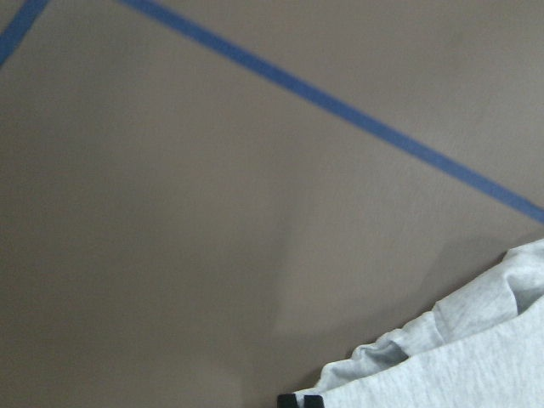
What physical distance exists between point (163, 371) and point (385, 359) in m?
0.116

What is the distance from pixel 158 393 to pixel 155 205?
0.094 metres

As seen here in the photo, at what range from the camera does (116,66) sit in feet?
0.757

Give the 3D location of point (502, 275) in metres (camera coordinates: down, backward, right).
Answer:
(0.041, -0.231, 0.135)

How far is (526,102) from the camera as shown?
0.959 ft

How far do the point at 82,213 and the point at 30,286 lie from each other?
4.2 cm

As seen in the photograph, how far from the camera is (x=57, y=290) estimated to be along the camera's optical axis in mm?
193

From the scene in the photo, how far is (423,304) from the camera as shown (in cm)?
22.8

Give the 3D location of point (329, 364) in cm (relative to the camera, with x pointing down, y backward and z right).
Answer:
(8.3, -20.8, 3.0)

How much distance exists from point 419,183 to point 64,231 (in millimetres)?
207

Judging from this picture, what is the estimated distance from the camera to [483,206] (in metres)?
0.258

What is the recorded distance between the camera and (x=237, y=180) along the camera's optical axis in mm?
227

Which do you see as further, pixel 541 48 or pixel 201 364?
pixel 541 48

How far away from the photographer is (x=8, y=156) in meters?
0.205

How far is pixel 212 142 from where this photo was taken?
230mm

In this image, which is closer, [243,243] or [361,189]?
[243,243]

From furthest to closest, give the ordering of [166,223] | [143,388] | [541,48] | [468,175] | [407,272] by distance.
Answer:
[541,48], [468,175], [407,272], [166,223], [143,388]

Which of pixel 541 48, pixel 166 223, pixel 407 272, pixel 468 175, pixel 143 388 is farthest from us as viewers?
pixel 541 48

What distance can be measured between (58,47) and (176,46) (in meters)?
0.066

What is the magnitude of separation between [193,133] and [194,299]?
94 millimetres

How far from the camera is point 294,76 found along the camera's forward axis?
25.3 centimetres

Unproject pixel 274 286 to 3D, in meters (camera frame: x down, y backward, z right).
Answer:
(0.044, -0.216, 0.001)

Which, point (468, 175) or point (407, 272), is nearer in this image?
point (407, 272)
